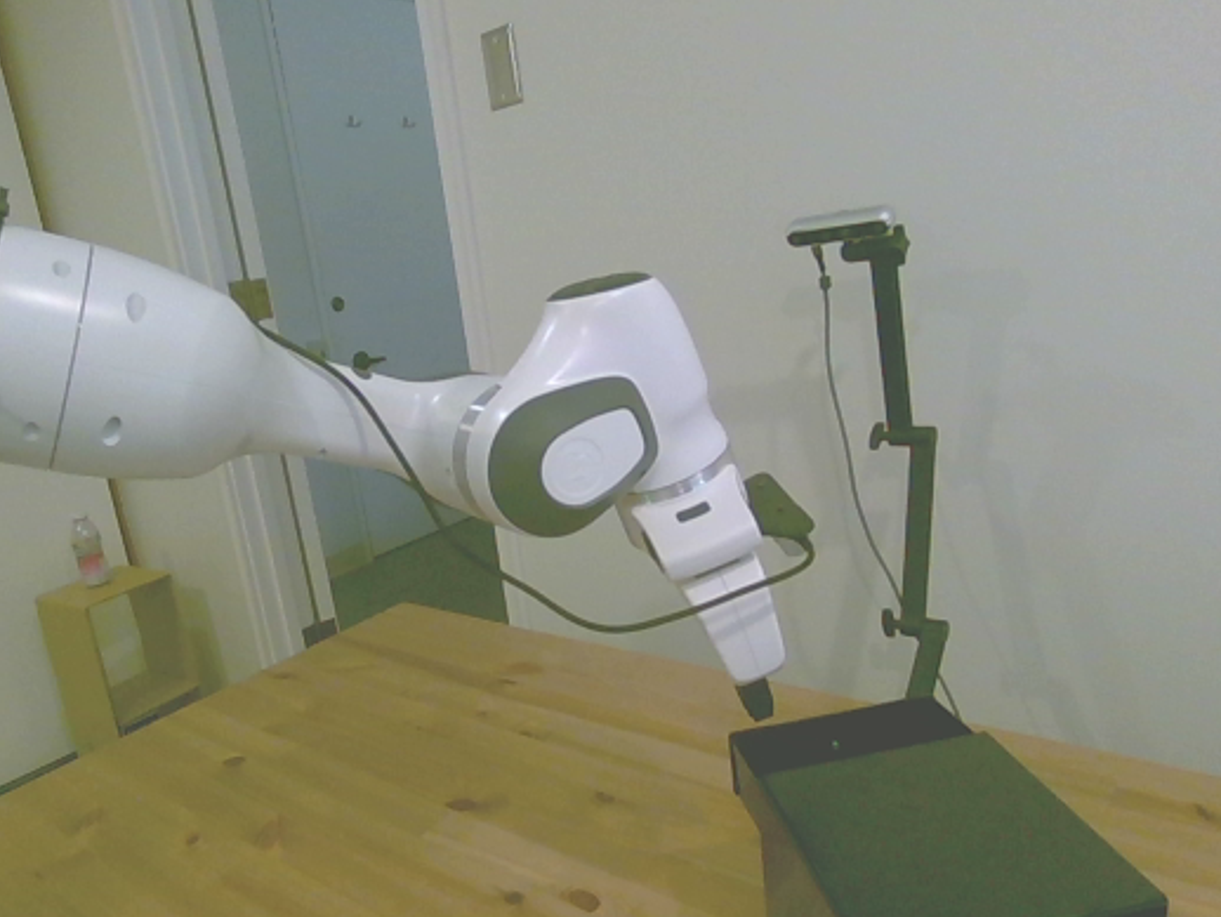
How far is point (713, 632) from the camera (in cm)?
56.4
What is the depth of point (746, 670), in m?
0.57
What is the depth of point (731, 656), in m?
0.57
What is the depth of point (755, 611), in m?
0.56
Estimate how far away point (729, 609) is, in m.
0.56
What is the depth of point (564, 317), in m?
0.55
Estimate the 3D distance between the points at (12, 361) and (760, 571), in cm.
40.4
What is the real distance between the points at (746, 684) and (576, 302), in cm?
30.5
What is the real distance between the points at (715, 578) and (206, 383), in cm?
31.0
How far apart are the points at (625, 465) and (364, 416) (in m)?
0.17
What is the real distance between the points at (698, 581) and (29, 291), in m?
0.38
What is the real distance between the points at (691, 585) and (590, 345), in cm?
15.8
